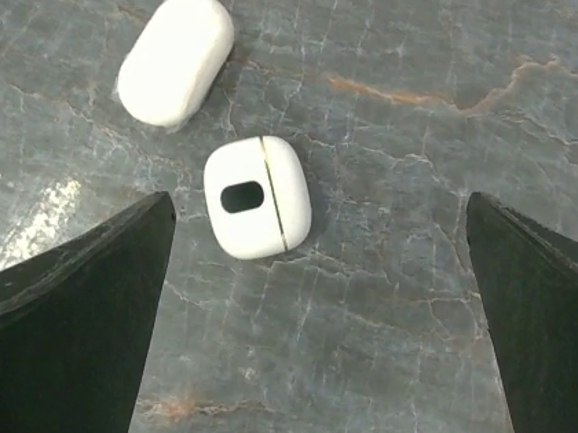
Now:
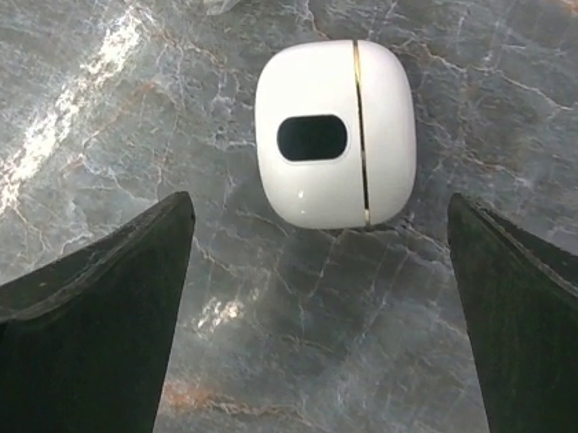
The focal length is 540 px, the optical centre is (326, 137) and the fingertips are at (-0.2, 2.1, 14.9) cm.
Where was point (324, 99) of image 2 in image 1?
[246, 172]
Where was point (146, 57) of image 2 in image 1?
[127, 168]
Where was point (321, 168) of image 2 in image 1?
[250, 215]
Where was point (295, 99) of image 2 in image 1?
[228, 173]
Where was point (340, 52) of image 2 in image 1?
[252, 143]
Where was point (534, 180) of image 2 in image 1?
[390, 208]
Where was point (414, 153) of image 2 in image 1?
[308, 199]
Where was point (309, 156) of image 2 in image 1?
[242, 209]
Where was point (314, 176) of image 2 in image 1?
[247, 221]
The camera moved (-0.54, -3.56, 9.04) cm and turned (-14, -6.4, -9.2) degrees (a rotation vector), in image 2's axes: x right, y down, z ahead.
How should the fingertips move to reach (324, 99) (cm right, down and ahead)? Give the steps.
In image 1: (246, 172)
Lens distortion: small
Corrected for the turn = (246, 172) rotated by (14, 6.4, 9.2) degrees = (312, 31)
Shift in y = 31 - 99 = -68 px
Pixels from centre = 31 - 137 = -106 px
Depth = (focal length * move down - pixels from centre * move ahead) / shift = (540 * (-3.56) - (-106) * 9.04) / (-68) = (-1922.4 - (-958.24)) / (-68) = -964.16 / (-68) = 14.2 cm
Right of the camera = (x - centre x) * depth / focal length = (324 - 326) * 14.2 / 540 = -0.1 cm
Down from the camera = (y - centre y) * depth / focal length = (99 - 137) * 14.2 / 540 = -1.0 cm
Offset = (right, down, depth) - fingertips = (-0.1, -1.0, 14.2) - (-0.2, 2.1, 14.9) = (0.1, -3.1, -0.7) cm
Between the fingers? no
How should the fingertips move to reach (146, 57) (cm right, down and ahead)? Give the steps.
In image 1: (127, 168)
Lens distortion: small
Corrected for the turn = (127, 168) rotated by (14, 6.4, 9.2) degrees = (198, 9)
Shift in x = 198 - 146 = 52 px
Pixels from centre = 198 - 326 = -128 px
Depth = (focal length * move right - pixels from centre * move ahead) / shift = (540 * (-0.54) - (-128) * 9.04) / 52 = (-291.6 - (-1157.12)) / 52 = 865.52 / 52 = 16.6 cm
Right of the camera = (x - centre x) * depth / focal length = (146 - 326) * 16.6 / 540 = -5.5 cm
Down from the camera = (y - centre y) * depth / focal length = (57 - 137) * 16.6 / 540 = -2.5 cm
Offset = (right, down, depth) - fingertips = (-5.5, -2.5, 16.6) - (-0.2, 2.1, 14.9) = (-5.3, -4.6, 1.7) cm
Between the fingers? no
